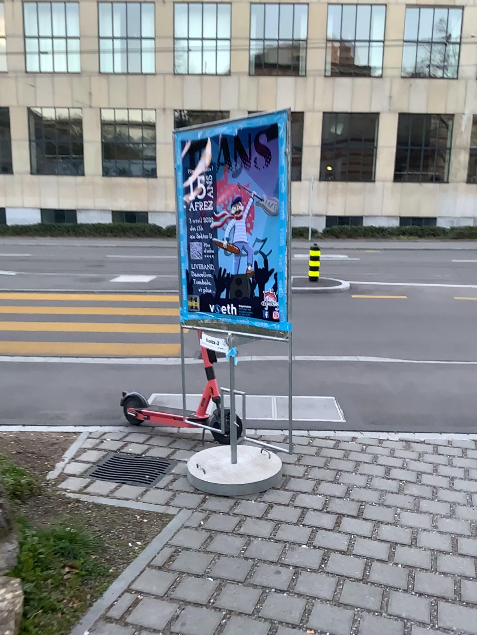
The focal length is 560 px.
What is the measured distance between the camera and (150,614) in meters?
2.25

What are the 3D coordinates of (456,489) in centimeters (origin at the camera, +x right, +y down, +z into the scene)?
(133, 105, 340)

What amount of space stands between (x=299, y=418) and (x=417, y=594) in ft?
7.59

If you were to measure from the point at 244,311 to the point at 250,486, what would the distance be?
3.47ft

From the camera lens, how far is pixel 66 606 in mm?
2271

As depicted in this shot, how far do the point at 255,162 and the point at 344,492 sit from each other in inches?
79.9

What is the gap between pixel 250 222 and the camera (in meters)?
3.30

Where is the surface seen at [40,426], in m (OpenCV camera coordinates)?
(-1.61, 0.89, 4.52)

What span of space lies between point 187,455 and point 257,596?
1606 millimetres

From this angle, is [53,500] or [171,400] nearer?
[53,500]

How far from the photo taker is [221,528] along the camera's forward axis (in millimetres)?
2927

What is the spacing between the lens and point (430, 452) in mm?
3994

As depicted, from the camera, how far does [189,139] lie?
3540 mm

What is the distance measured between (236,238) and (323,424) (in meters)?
1.93

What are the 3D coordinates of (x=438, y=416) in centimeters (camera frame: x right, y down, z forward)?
(173, 86, 482)

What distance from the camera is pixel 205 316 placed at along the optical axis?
365cm

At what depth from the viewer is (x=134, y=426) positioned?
14.9ft

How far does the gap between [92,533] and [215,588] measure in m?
0.80

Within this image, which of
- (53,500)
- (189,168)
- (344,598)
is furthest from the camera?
(189,168)

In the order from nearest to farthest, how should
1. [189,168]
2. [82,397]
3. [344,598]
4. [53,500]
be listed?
[344,598], [53,500], [189,168], [82,397]

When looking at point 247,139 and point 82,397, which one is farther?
point 82,397

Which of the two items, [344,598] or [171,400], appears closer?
[344,598]

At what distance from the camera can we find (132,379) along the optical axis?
4.65m
